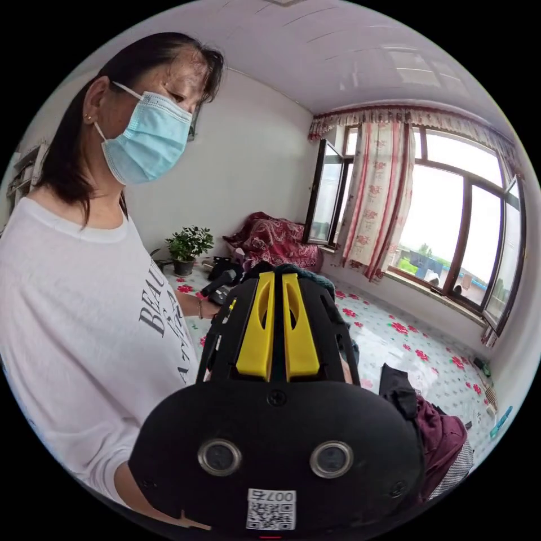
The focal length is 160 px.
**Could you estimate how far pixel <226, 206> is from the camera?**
Around 176.1 cm.

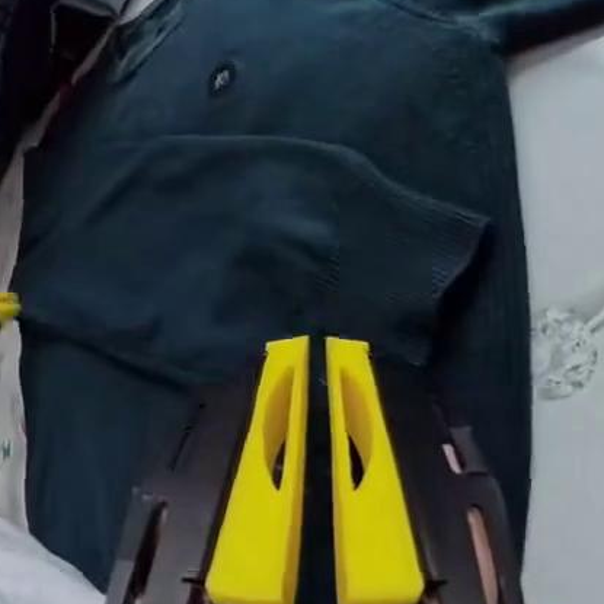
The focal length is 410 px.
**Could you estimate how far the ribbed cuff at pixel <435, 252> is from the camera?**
Around 15.7 cm.

